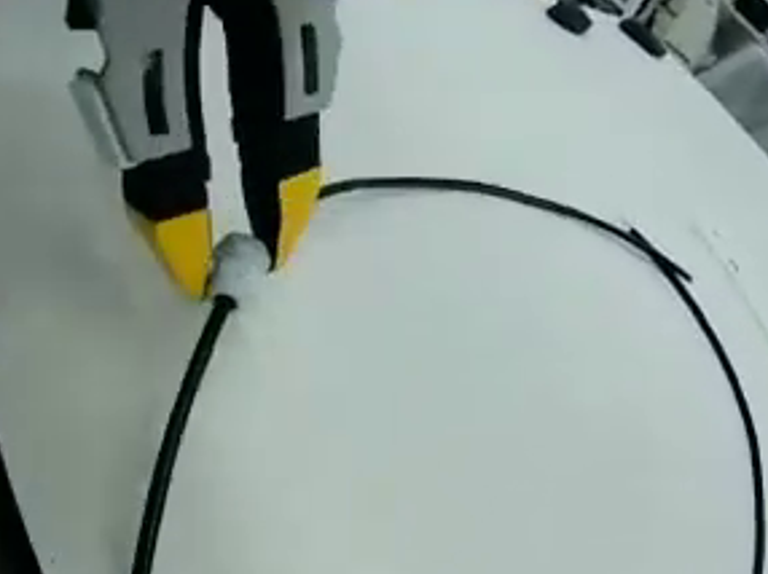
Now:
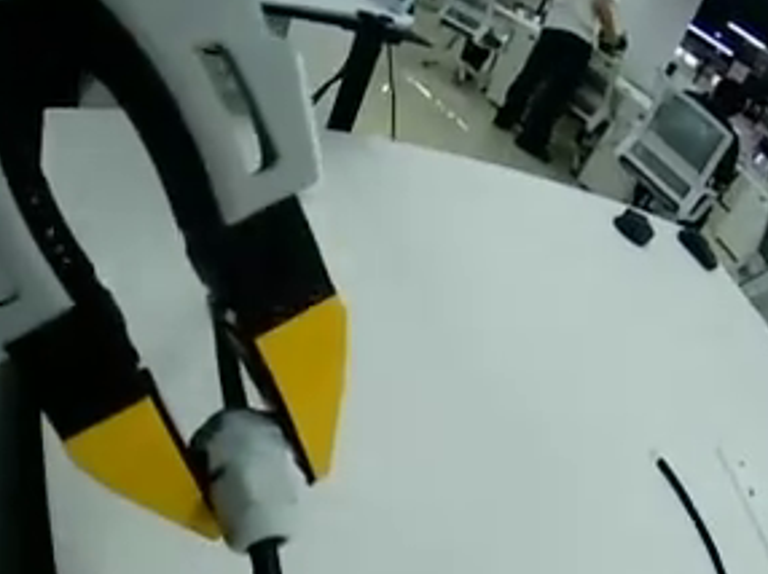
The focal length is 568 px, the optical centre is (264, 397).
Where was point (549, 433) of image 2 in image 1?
[505, 207]
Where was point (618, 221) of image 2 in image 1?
[552, 11]
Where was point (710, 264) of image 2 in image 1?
[657, 52]
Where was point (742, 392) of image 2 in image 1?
[711, 172]
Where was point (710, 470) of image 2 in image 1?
[688, 244]
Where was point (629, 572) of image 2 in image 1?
[617, 344]
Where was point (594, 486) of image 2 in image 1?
[564, 258]
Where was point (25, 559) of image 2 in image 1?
out of view
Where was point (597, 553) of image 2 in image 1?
[579, 325]
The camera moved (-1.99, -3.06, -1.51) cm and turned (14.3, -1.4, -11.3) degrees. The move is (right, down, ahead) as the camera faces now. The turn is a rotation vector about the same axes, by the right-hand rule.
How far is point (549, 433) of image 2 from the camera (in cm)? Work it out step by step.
Same point in image 1: (505, 207)
Lens distortion: too large to triangulate
Depth ≈ 36.1 cm
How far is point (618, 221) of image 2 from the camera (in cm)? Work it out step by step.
Same point in image 1: (552, 11)
Lens distortion: too large to triangulate
Depth ≈ 69.3 cm
